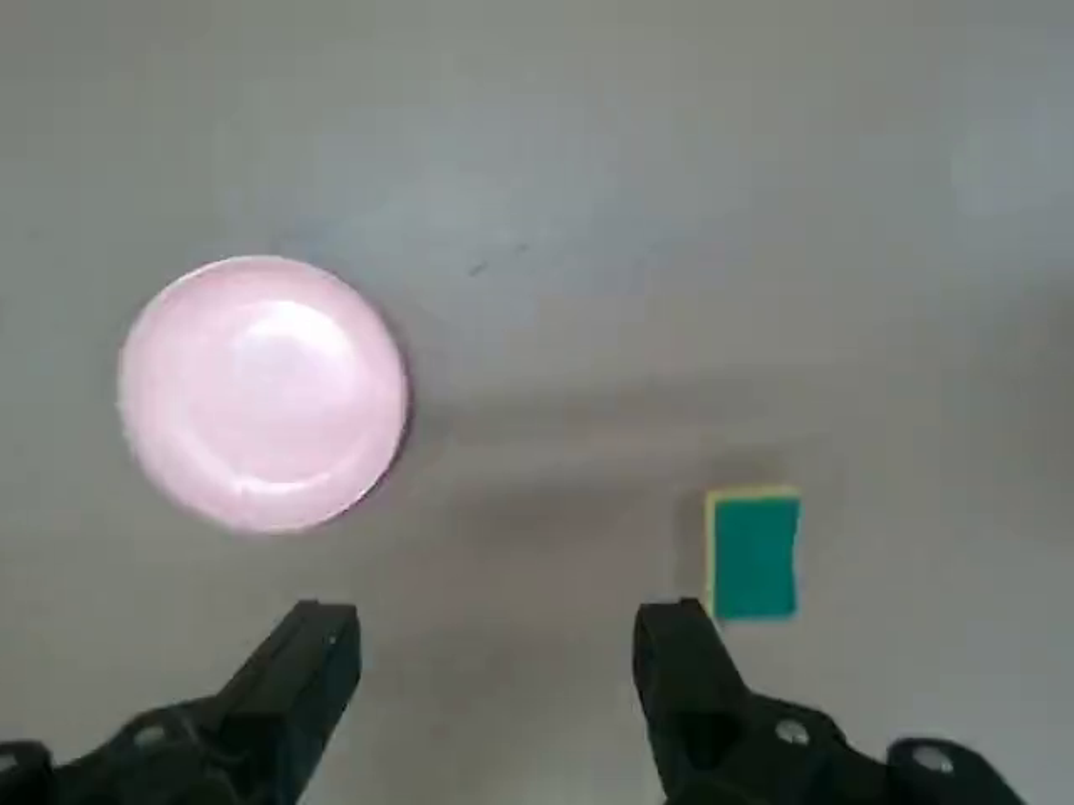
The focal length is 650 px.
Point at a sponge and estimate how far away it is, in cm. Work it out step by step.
Position in the image: (754, 555)
Endpoints: (748, 619), (753, 486)
Apparent span = sqrt((753 - 748)**2 + (619 - 486)**2) = 133 px
Actual span ~ 10.4 cm
Depth = focal length * actual span / apparent span = 650 * 10.4 / 133 = 50.8 cm
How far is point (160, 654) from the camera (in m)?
0.512
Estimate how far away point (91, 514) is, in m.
0.493
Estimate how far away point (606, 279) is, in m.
0.488
